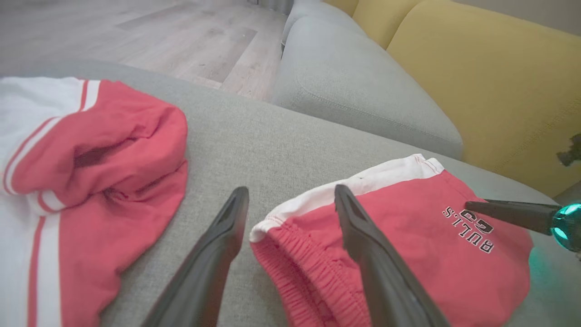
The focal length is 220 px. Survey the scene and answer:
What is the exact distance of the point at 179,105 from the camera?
10.76 inches

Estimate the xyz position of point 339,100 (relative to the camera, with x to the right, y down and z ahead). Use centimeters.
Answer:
(12.4, -18.2, 55.6)

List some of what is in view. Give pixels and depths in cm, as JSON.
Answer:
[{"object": "yellow backrest", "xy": [477, 81], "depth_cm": 69.8}, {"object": "shorts", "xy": [408, 236], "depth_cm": 20.5}]

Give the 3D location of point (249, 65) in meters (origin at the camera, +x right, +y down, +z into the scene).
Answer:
(-0.258, -0.683, 1.398)

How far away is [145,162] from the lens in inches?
6.10

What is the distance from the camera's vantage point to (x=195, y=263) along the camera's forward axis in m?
0.066

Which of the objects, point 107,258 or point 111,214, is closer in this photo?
point 107,258

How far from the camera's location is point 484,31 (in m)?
0.734

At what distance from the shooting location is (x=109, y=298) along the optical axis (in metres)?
0.117

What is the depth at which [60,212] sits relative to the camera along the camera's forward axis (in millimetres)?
136

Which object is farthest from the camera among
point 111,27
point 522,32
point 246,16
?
point 246,16

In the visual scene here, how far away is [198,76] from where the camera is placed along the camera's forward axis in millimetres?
1108

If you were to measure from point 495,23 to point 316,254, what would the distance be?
106.4 cm

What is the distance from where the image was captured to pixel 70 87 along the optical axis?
0.202 metres

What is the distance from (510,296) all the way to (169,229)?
0.293 metres

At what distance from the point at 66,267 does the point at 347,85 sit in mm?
622

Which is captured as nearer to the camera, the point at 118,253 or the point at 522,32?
the point at 118,253

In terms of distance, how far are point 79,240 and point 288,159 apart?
18.6cm
